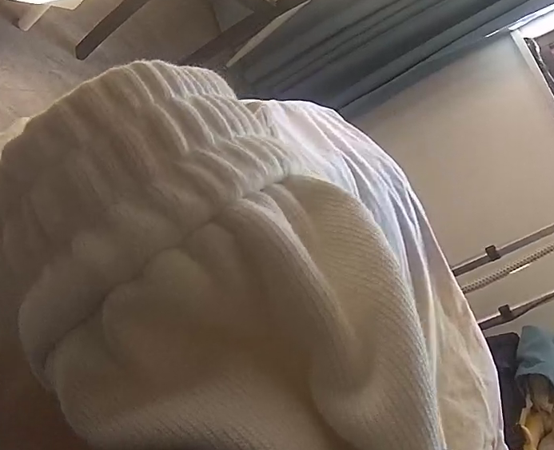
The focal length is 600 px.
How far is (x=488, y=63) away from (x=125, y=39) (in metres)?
1.06

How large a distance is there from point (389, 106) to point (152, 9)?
79.6cm

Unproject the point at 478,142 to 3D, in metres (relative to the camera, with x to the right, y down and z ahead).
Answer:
(0.601, -0.257, 1.731)

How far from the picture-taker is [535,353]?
1.45 metres

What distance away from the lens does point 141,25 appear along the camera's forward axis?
1.62m

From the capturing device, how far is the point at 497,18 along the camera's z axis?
1579 millimetres

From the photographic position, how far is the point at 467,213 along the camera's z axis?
1.76 metres

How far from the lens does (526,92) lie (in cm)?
165.5

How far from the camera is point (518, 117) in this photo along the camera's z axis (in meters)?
1.67

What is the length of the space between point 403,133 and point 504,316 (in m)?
0.71

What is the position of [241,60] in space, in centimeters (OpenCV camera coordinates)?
(-12.5, -54.6, 194.0)

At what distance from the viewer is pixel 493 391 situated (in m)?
0.59

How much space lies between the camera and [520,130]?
167.1cm

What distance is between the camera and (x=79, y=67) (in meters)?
1.33

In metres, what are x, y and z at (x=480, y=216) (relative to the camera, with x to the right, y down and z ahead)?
(0.610, -0.033, 1.736)

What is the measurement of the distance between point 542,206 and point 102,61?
4.204ft
